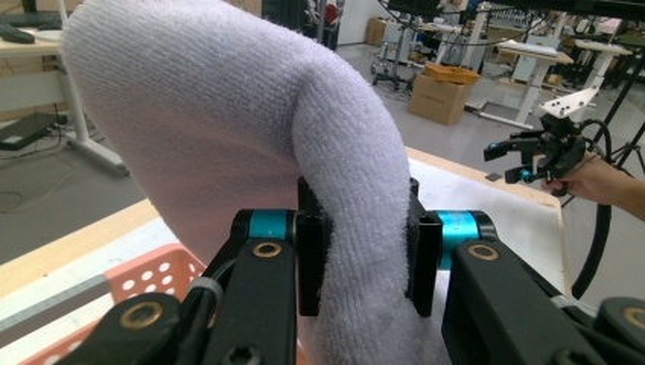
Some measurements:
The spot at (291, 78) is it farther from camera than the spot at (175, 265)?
No
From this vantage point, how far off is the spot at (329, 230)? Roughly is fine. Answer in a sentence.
The spot at (329, 230) sits 79 mm from the camera.
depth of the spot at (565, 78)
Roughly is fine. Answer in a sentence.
Looking through the camera, the spot at (565, 78) is about 4445 mm away.
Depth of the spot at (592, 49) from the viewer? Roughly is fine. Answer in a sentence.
Looking through the camera, the spot at (592, 49) is about 4078 mm away.
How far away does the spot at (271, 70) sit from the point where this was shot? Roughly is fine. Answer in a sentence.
The depth of the spot at (271, 70) is 81 mm.
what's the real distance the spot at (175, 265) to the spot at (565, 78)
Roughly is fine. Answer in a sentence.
Measured in 3D, the distance from the spot at (175, 265) to the spot at (565, 78) is 5581 mm.
